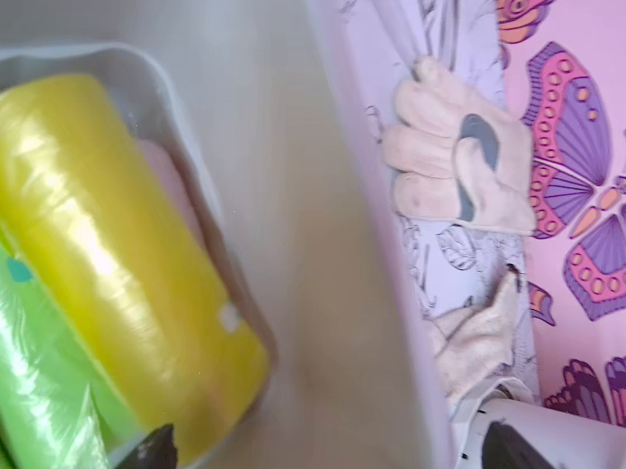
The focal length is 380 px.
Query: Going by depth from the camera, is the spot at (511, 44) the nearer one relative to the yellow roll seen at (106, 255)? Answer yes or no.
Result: No.
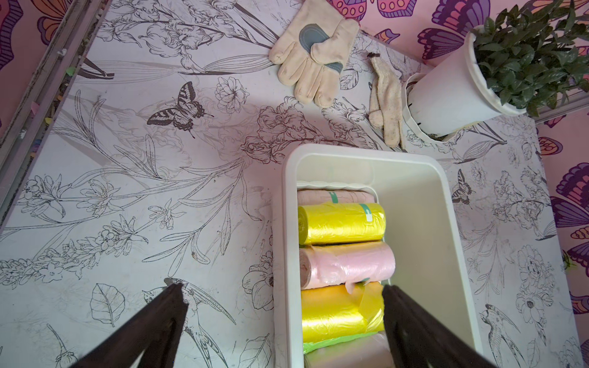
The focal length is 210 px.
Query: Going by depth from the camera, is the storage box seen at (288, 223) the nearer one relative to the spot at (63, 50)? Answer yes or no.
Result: Yes.
